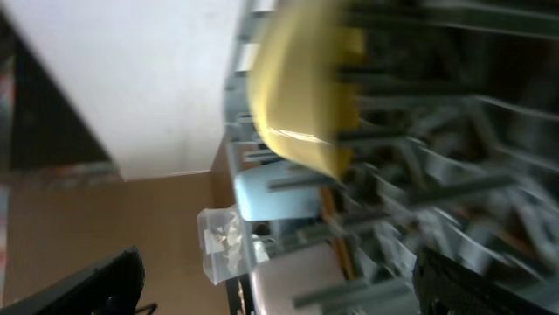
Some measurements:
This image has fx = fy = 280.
Input: What distance separates the spot at pixel (198, 280) from the camera in metres?
Output: 1.193 meters.
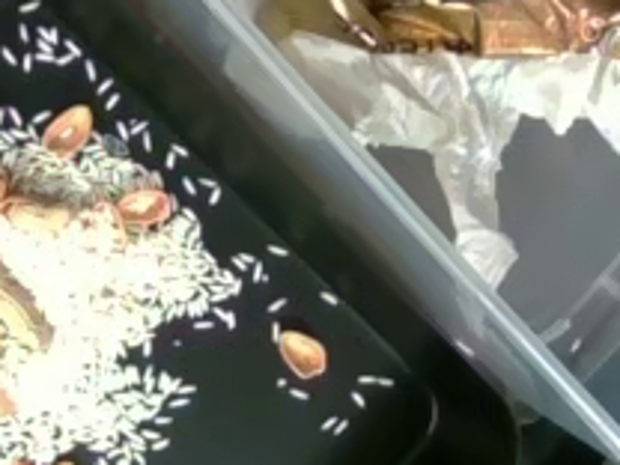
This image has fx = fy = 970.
Input: What distance separates the spot at pixel (81, 213) from the camera in metres?
Output: 0.321 meters.
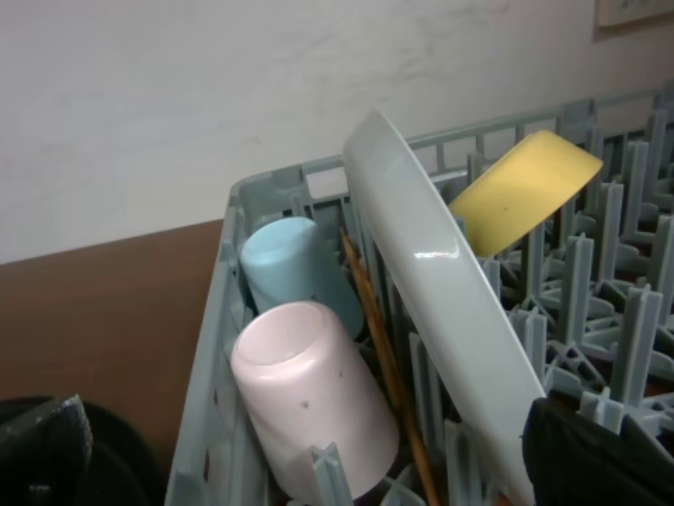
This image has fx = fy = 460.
Input: What distance separates the spot at pixel (626, 343) from the camera in metres?
Output: 0.242 meters.
